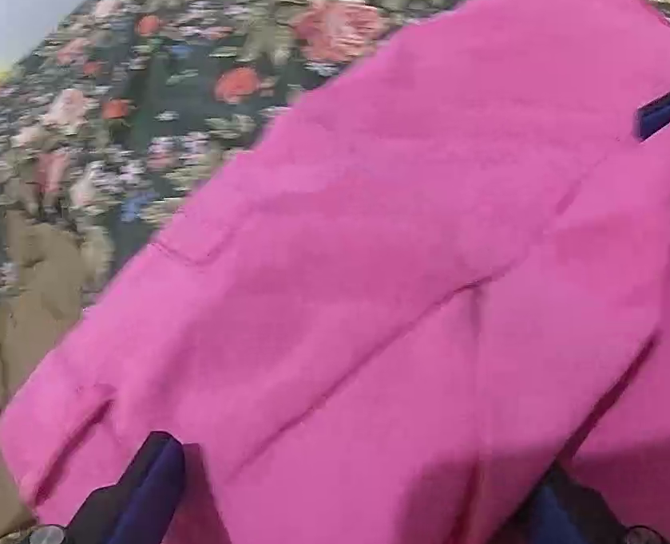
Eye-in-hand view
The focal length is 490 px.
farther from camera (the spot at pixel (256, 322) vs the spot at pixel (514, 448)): the spot at pixel (256, 322)
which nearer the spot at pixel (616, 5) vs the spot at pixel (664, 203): the spot at pixel (664, 203)
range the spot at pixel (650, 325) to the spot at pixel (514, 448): 49 millimeters
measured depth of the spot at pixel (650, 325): 103 millimeters
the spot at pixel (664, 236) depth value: 108 millimeters
